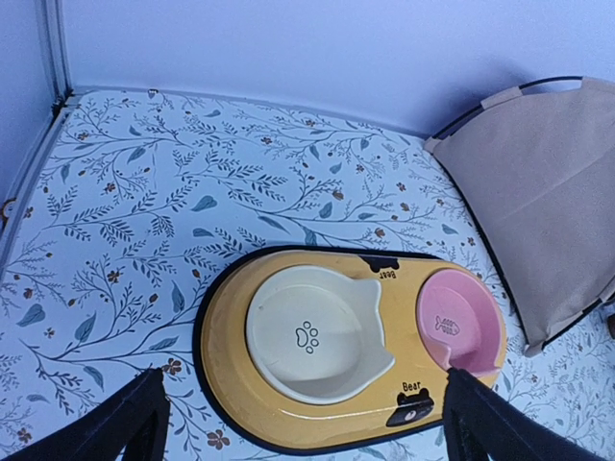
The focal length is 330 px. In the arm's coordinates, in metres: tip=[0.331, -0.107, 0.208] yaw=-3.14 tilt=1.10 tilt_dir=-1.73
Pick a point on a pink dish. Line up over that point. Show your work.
Pink dish: at (460, 323)
Spot straight below the gripper: (238, 413)
Gap right in the image ≈ 0.253 m
Gap up in the image ≈ 0.099 m
Image right, in the arm's axes = (cos(yaw), sin(yaw)) = (cos(-3.14), sin(-3.14)) = (-1.000, -0.002)
Image up, in the arm's axes = (-sin(yaw), cos(yaw)) = (0.002, -1.000)
Move = gap right * image right + gap up * image up = 0.253 * (-1.000, -0.002) + 0.099 * (0.002, -1.000) = (-0.253, -0.100) m
Goal = tip + move = (0.331, -0.107) + (-0.253, -0.100) = (0.078, -0.207) m
Distance to move = sqrt((-0.253)^2 + (-0.100)^2) = 0.272 m
Lined up before moving (within 0.02 m)? 0.272 >= 0.02, so no
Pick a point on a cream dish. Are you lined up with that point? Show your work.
Cream dish: at (318, 331)
Spot straight below the gripper: (238, 413)
Gap right in the image ≈ 0.070 m
Gap up in the image ≈ 0.080 m
Image right, in the arm's axes = (cos(yaw), sin(yaw)) = (cos(-3.14), sin(-3.14)) = (-1.000, -0.002)
Image up, in the arm's axes = (-sin(yaw), cos(yaw)) = (0.002, -1.000)
Move = gap right * image right + gap up * image up = 0.070 * (-1.000, -0.002) + 0.080 * (0.002, -1.000) = (-0.070, -0.080) m
Goal = tip + move = (0.331, -0.107) + (-0.070, -0.080) = (0.261, -0.187) m
Distance to move = sqrt((-0.070)^2 + (-0.080)^2) = 0.106 m
Lined up (within 0.02 m)? 0.106 >= 0.02, so no
